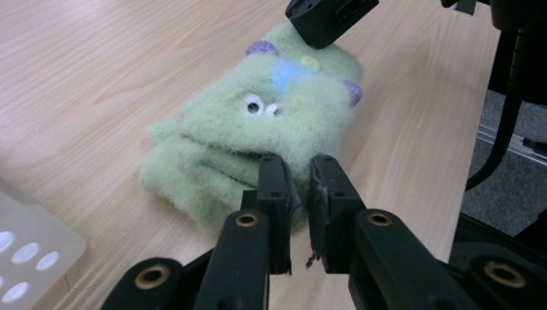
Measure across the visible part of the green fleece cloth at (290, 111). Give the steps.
Actual size ≈ 12.4 cm
Opposite edges: (175, 205), (354, 59)
Size in pixels = √((354 − 175)² + (205 − 59)²) = 231 px
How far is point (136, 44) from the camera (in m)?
0.25
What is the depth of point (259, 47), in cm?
12.6
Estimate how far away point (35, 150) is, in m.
0.18
